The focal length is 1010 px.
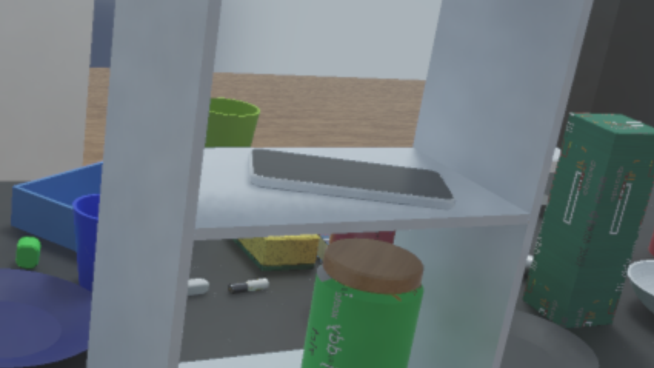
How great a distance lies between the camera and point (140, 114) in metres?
0.675

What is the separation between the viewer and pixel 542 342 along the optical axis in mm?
1006

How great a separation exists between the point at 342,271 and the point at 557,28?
233mm

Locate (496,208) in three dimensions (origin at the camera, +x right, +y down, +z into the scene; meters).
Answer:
(0.126, 0.019, 0.757)

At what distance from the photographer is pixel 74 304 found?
908mm

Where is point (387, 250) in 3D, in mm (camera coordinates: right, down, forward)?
(48, 53, 803)

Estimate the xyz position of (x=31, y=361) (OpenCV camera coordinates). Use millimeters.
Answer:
(-238, 142, 795)

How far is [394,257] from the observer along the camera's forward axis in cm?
79.0

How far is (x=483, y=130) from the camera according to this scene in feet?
2.635

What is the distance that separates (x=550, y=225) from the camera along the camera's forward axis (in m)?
1.081

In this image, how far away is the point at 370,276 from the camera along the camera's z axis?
2.458 feet

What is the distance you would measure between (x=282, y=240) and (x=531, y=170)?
38.5 centimetres

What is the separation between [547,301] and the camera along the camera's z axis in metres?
1.084

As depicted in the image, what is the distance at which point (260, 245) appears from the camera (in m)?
1.080
